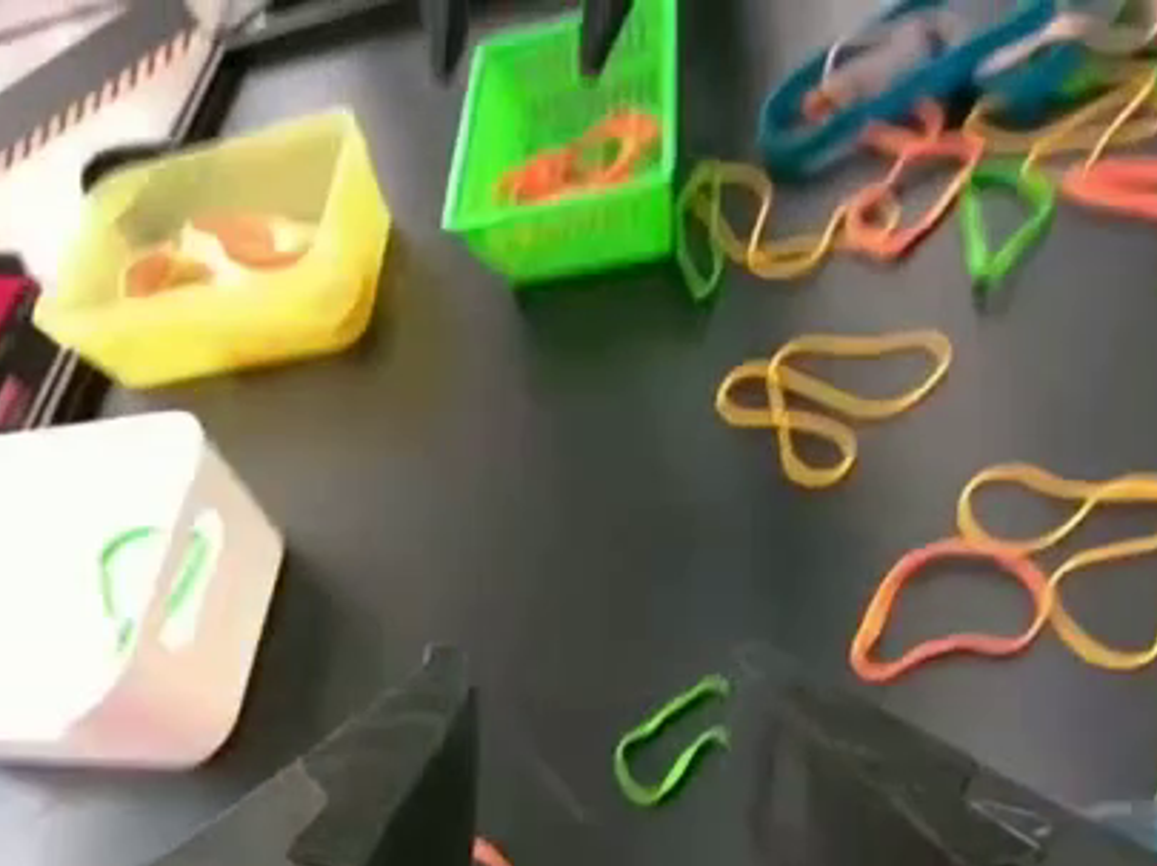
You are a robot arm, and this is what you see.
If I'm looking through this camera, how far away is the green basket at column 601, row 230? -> 17.5 inches.
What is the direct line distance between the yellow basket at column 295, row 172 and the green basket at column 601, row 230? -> 8.2 inches.
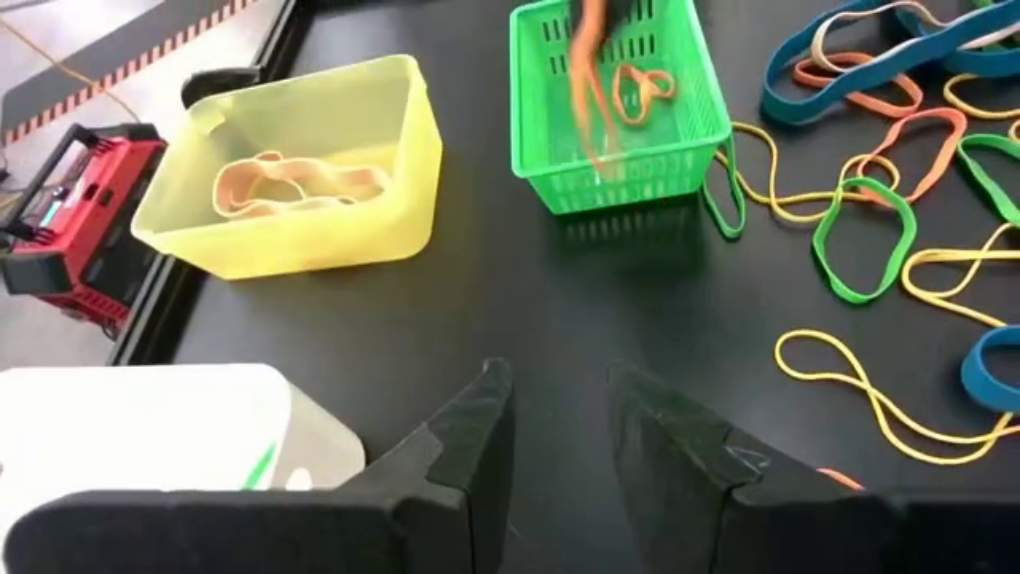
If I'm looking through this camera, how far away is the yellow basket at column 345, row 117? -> 14.7 inches.
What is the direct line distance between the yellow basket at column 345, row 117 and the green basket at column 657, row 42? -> 8.9 inches.
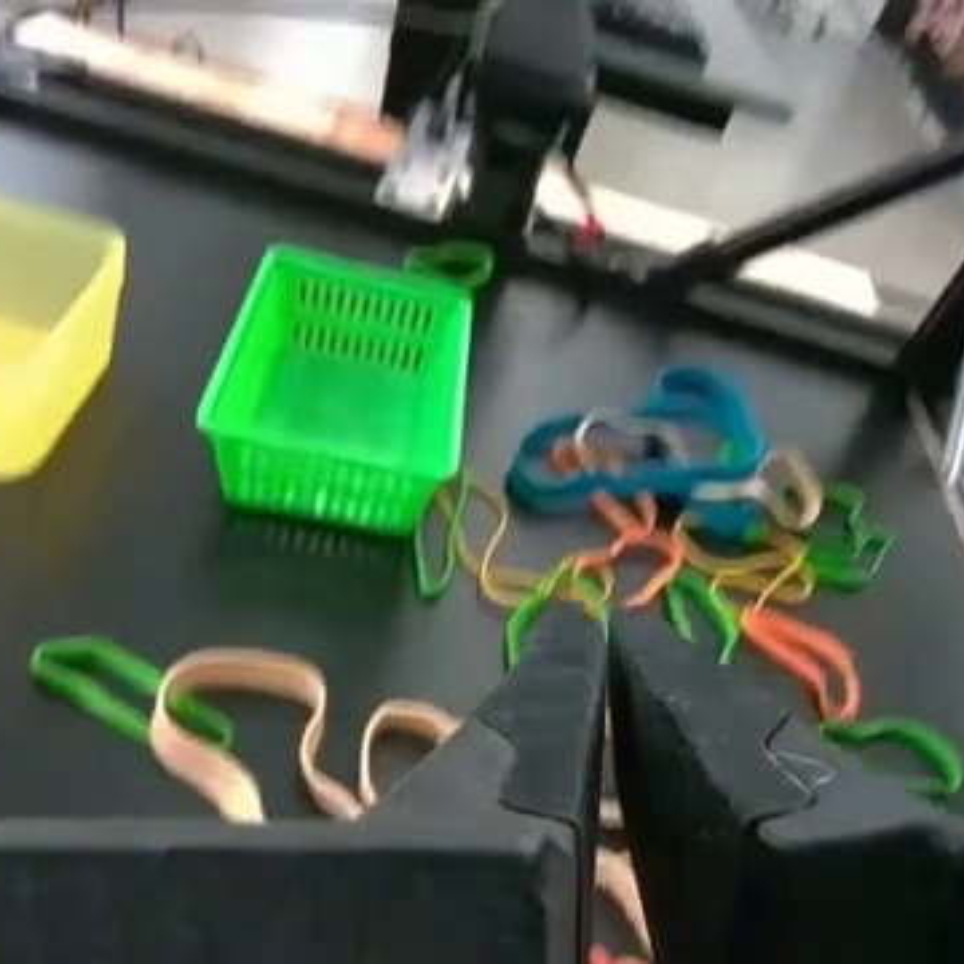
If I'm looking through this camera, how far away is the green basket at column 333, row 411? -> 18.5 inches.
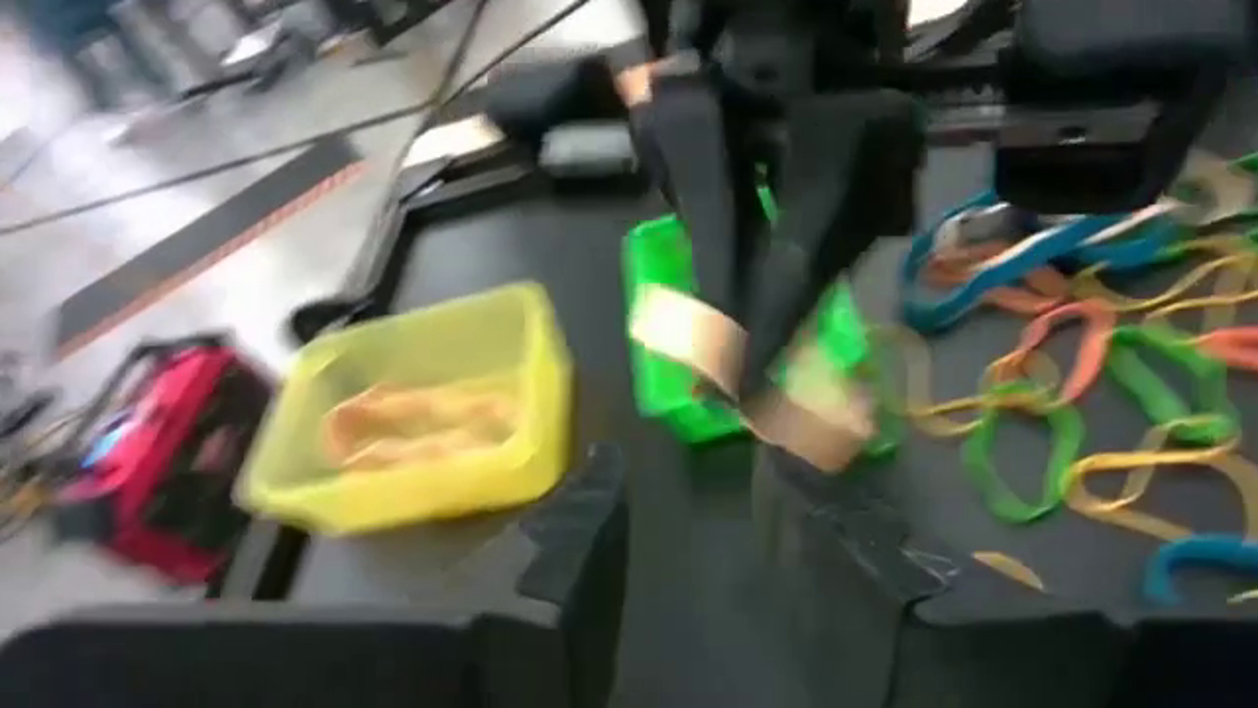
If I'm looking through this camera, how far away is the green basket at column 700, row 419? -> 13.6 inches.
